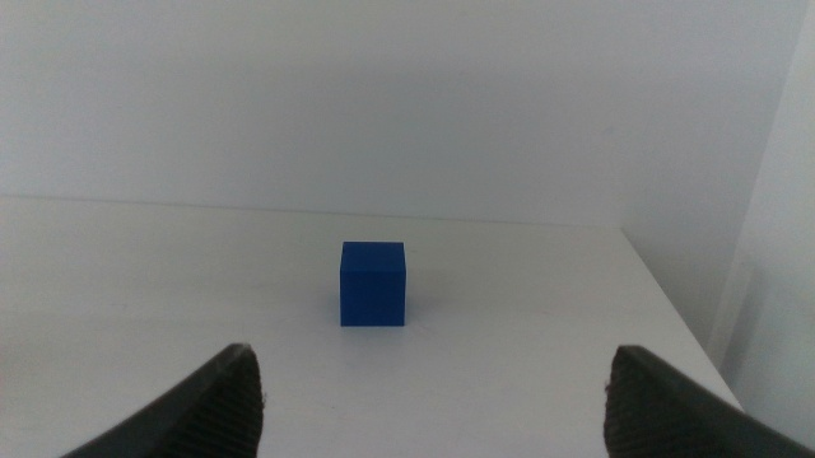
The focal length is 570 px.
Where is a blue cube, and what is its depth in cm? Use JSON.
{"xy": [372, 266], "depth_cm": 43.6}
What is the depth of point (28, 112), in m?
0.645
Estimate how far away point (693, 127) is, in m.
0.606
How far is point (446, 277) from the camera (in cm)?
53.7
